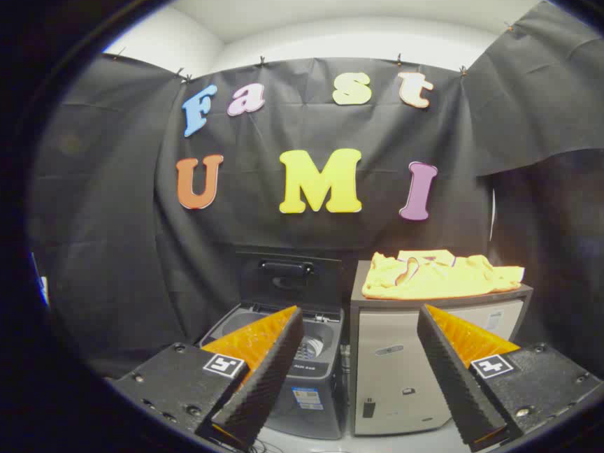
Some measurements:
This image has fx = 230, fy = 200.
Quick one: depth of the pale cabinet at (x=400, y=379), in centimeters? 37.0 centimeters.
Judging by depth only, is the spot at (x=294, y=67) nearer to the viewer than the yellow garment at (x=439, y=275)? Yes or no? no
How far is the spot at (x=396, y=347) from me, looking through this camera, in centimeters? 36.2 centimeters.
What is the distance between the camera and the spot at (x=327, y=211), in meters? 0.985 meters or so.
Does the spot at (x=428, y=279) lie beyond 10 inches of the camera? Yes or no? yes
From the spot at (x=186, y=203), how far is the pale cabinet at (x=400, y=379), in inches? Close to 48.4 inches.
